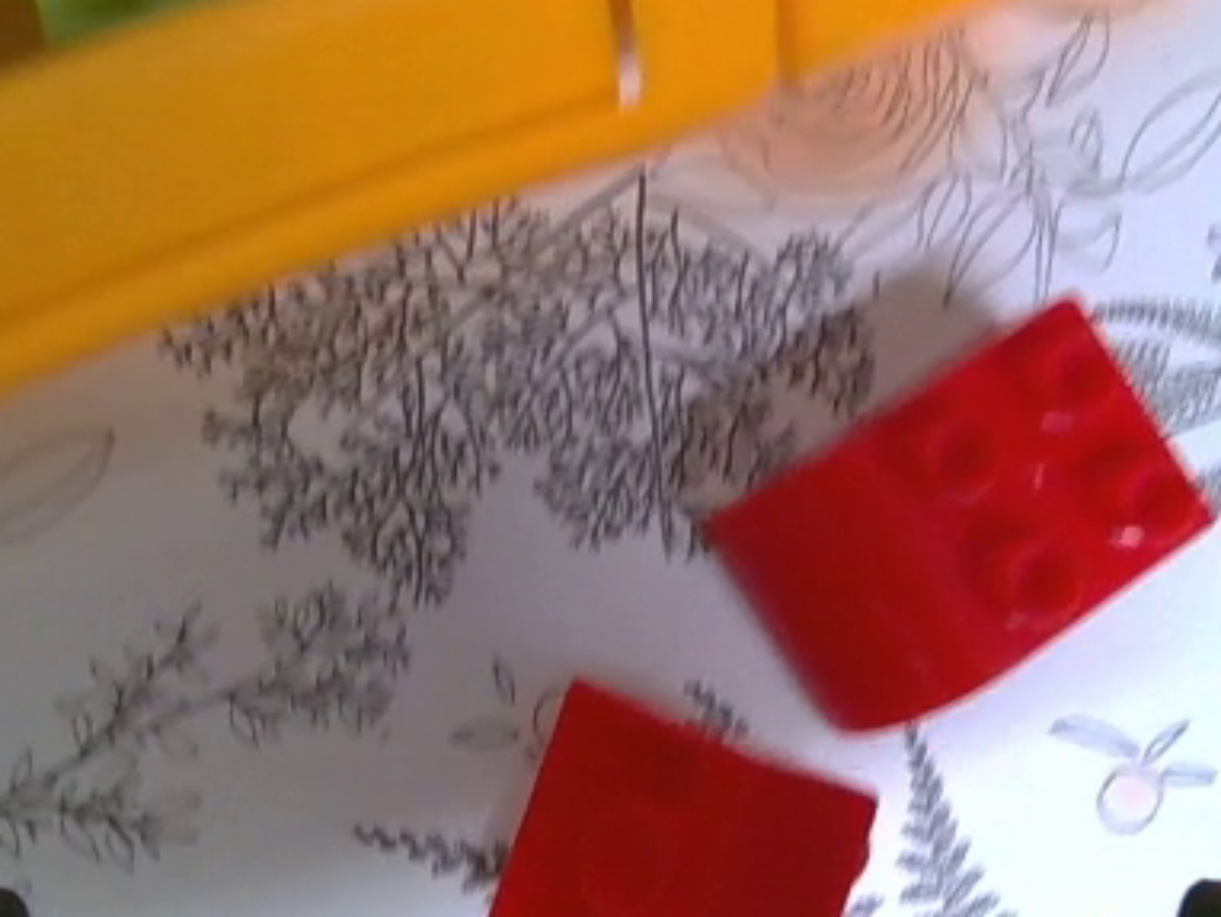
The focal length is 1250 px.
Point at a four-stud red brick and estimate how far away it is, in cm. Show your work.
Location: (963, 506)
Opposite edges: (782, 644), (1144, 410)
Size in the image = sqrt((1144 - 782)^2 + (644 - 410)^2) = 431 px
Real size: about 4.9 cm
Depth = focal length * real size / size in the image = 1250 * 4.9 / 431 = 14.2 cm
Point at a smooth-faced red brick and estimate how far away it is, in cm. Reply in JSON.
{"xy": [679, 883], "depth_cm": 12.2}
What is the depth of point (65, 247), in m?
0.112
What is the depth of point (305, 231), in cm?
11.9
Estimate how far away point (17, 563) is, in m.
0.145
